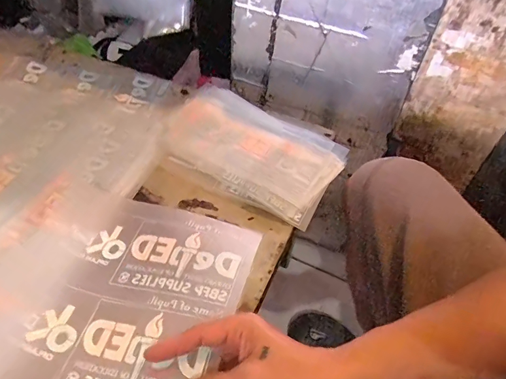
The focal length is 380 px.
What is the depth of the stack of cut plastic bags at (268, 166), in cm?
56.3
